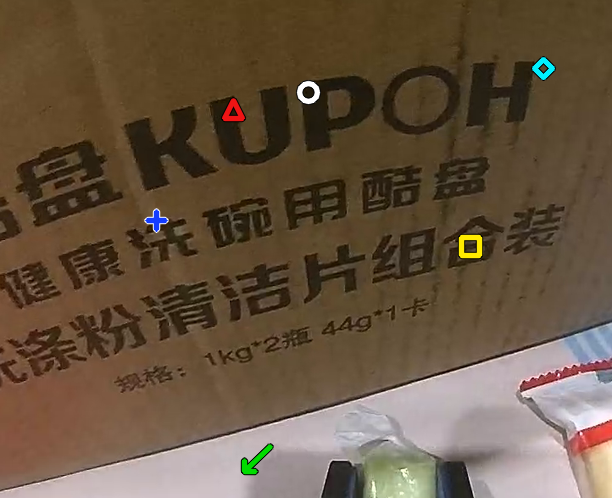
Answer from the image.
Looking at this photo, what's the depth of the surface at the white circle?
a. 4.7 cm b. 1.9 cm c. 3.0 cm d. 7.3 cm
d. 7.3 cm
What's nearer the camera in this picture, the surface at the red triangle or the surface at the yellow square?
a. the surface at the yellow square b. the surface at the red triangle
b. the surface at the red triangle
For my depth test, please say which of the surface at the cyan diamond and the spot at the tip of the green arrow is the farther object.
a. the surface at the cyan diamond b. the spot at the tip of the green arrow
b. the spot at the tip of the green arrow
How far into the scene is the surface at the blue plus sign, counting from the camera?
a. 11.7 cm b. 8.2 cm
b. 8.2 cm
